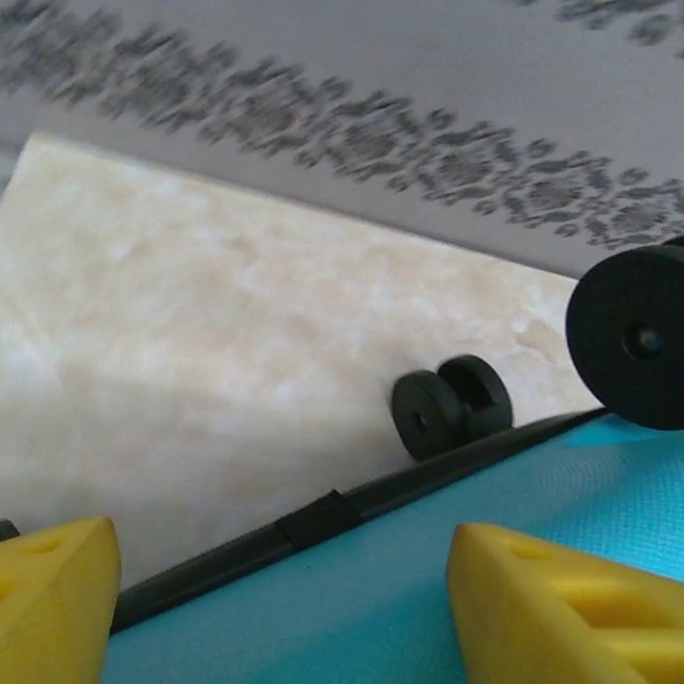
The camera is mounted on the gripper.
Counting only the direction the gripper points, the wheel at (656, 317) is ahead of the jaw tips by 3.2 inches.
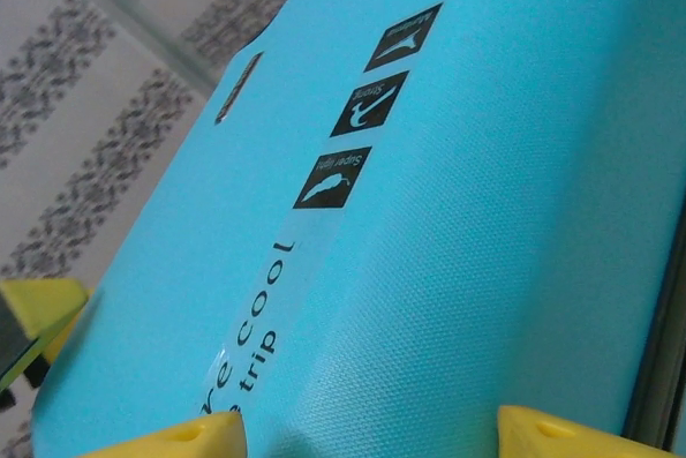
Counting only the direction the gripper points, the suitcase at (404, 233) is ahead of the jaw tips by 1.1 inches.
